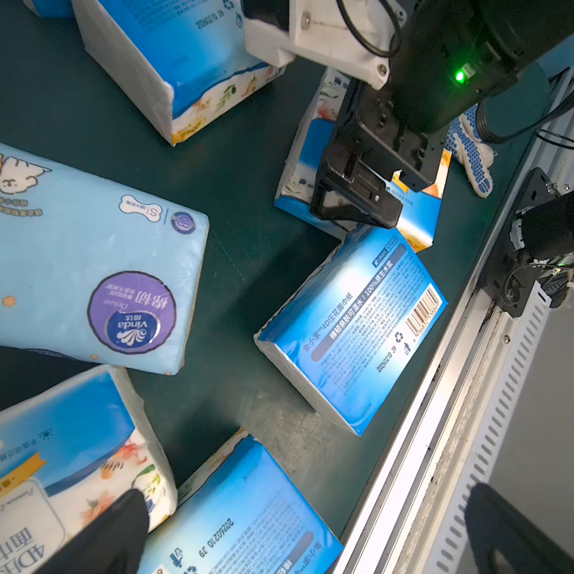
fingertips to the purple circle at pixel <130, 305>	143 mm.
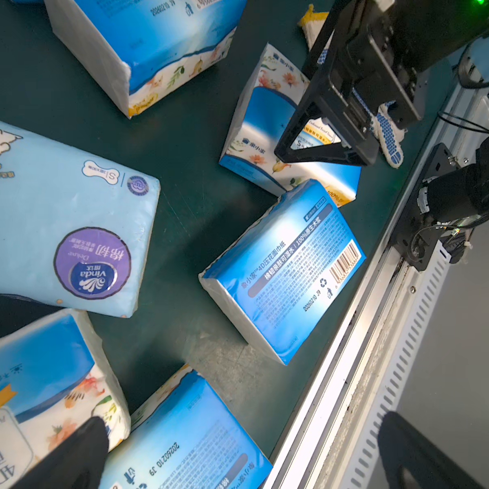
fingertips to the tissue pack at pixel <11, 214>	173 mm.
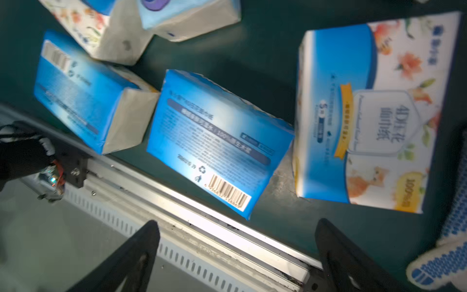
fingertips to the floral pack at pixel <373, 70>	141 mm.
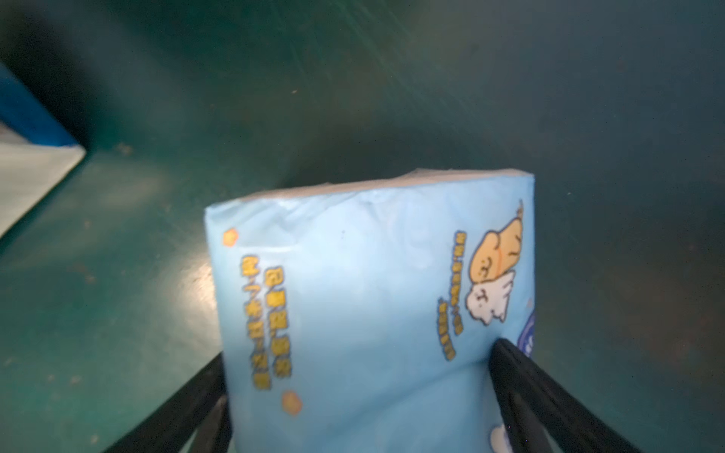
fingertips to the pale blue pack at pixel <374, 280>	45 mm.
